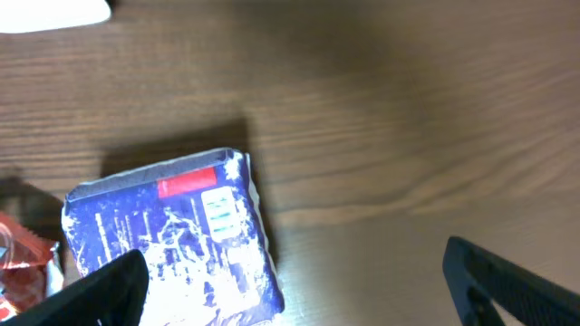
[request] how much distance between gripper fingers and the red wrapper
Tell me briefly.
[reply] Close to 232 mm.
